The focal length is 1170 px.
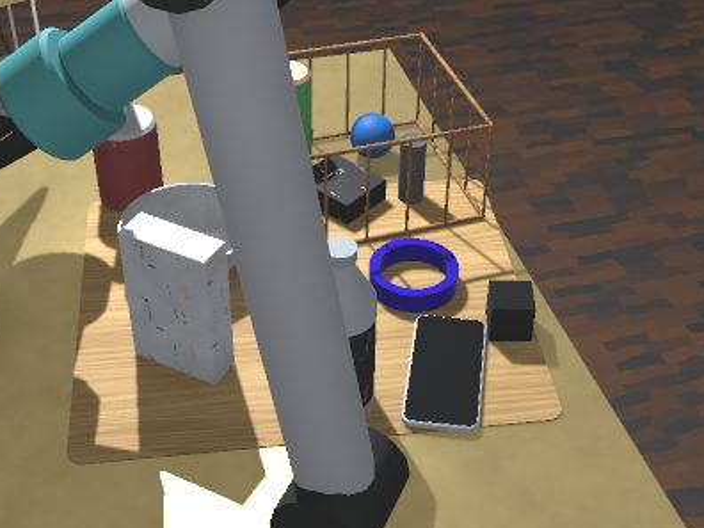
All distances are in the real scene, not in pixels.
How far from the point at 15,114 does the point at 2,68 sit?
0.036 meters

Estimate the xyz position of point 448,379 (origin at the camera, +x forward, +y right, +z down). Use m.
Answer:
(1.161, 0.097, 0.115)

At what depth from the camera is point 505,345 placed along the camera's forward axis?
1.211 metres

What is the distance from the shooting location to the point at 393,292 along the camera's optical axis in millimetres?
1239

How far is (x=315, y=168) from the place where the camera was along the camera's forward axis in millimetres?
1404

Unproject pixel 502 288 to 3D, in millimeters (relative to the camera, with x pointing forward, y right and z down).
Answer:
(1212, 157, 26)

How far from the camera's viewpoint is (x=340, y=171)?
1.399 metres

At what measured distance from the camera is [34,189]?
4.647ft

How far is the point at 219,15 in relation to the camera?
2.066 feet

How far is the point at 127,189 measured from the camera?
1.349 meters

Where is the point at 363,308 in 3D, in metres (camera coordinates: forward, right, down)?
(1.045, 0.011, 0.040)

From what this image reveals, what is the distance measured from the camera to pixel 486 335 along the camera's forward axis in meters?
1.223

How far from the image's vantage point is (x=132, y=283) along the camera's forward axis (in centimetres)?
113.3

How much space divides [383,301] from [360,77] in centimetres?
47.9
